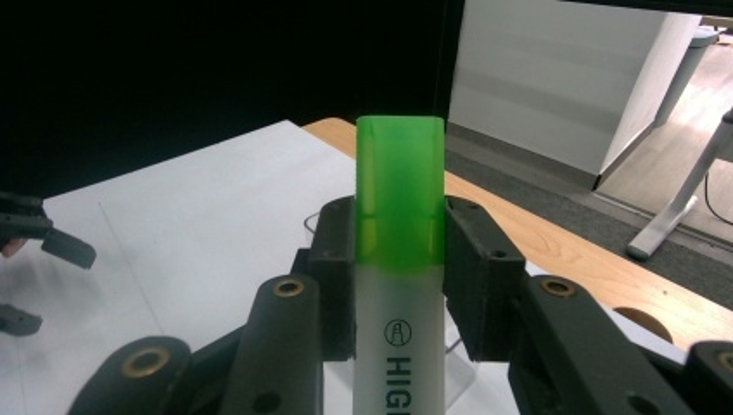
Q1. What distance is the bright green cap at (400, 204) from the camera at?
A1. Depth: 9.3 centimeters.

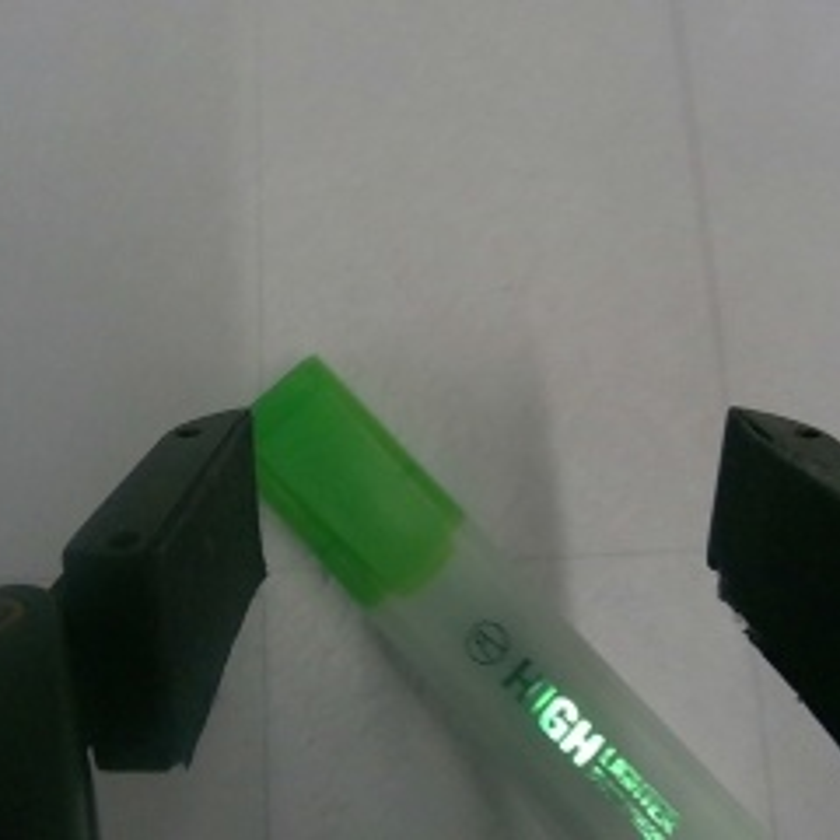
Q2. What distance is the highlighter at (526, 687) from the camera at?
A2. Depth: 13.1 centimeters.

